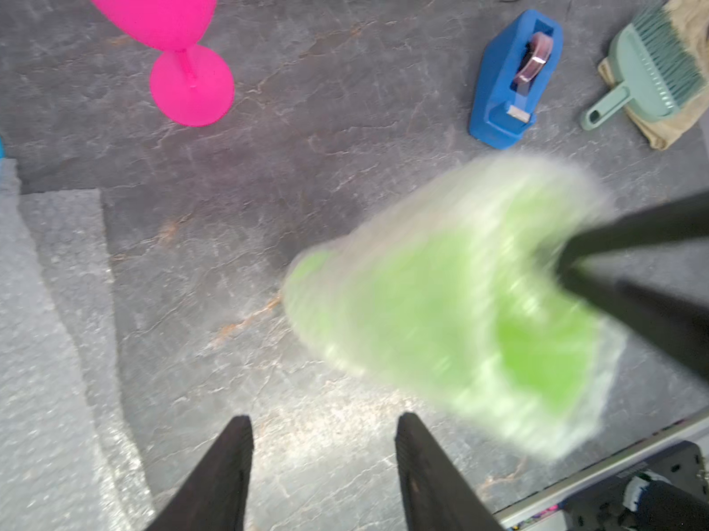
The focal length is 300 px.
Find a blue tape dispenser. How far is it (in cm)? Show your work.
Location: (523, 52)
Endpoints: (481, 66), (544, 90)
Size in the image = √((544 − 481)² + (90 − 66)²) = 67 px
True size ≈ 6.9 cm
Depth = focal length × true size ÷ size in the image = 300 × 6.9 ÷ 67 = 30.9 cm
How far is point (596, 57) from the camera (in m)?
0.378
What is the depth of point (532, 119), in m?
0.298
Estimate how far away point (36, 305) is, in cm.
24.6
